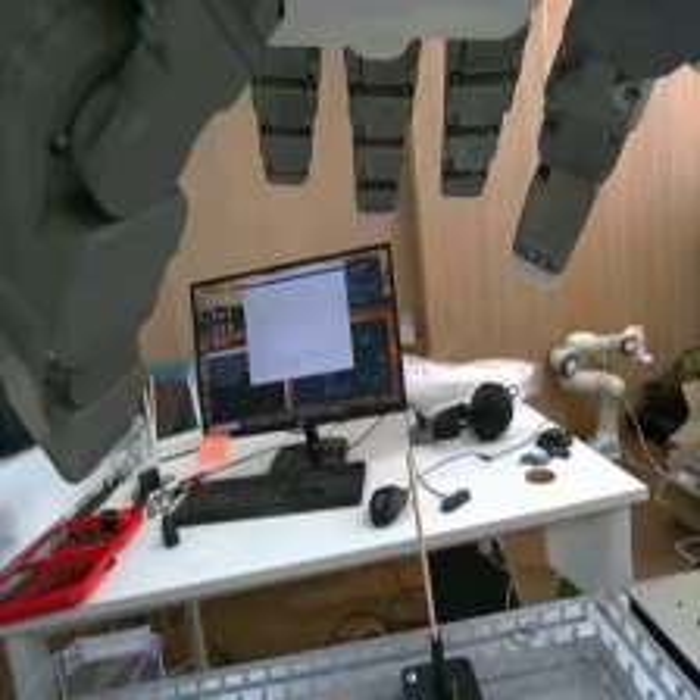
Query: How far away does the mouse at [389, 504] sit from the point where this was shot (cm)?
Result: 80.1
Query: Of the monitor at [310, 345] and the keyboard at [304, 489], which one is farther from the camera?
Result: monitor
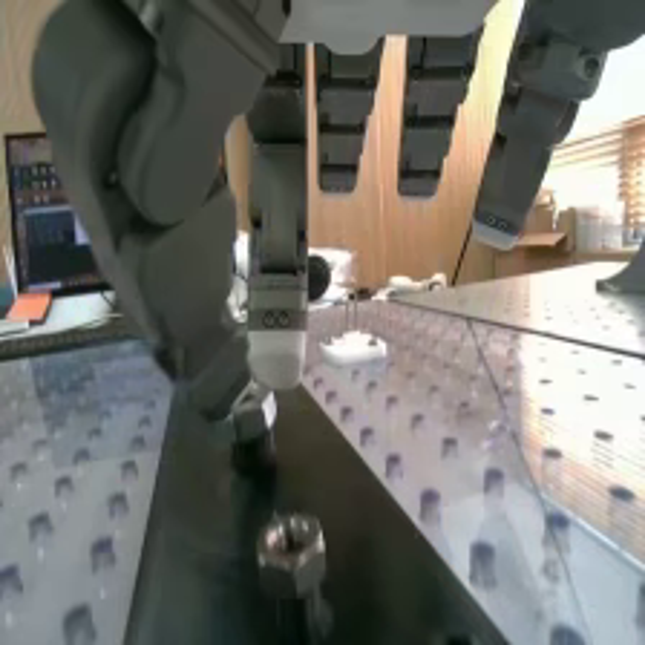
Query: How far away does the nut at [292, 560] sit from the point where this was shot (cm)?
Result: 7.3
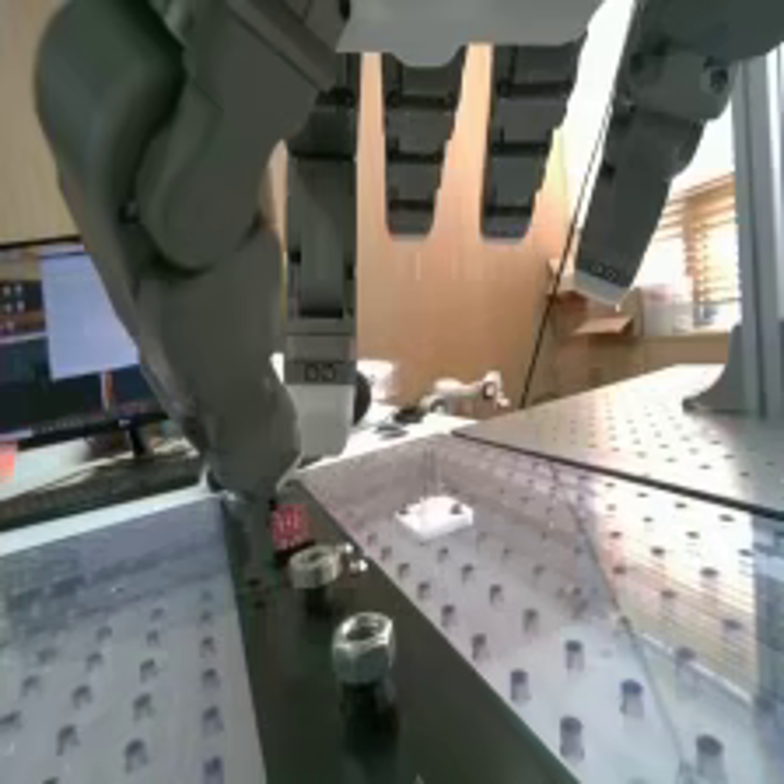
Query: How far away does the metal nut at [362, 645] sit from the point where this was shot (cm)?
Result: 14.9
